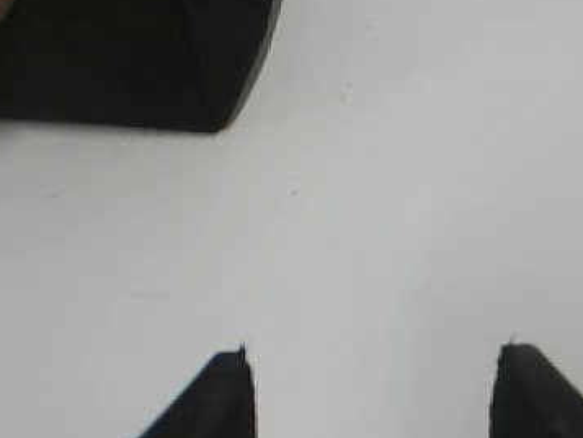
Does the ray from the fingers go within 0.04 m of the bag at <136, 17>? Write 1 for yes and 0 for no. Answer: 0
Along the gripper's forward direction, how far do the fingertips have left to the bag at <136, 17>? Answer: 26.8 cm
